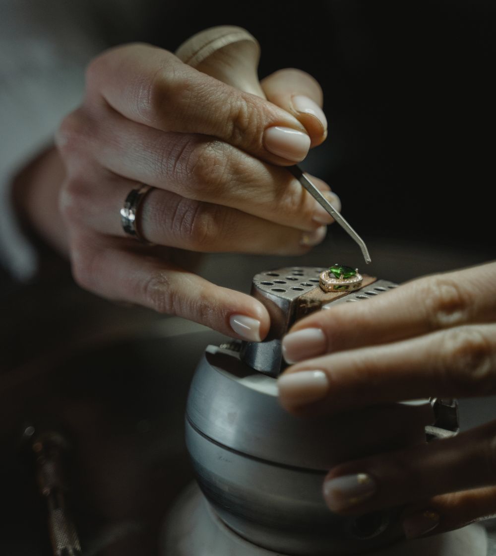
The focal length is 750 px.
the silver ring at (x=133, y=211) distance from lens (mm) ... 315
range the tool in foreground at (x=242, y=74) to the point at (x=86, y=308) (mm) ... 171
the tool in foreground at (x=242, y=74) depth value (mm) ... 299
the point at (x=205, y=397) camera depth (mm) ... 249
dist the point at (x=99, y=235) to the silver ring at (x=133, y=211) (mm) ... 40
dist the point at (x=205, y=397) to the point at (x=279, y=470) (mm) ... 35
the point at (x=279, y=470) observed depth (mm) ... 231
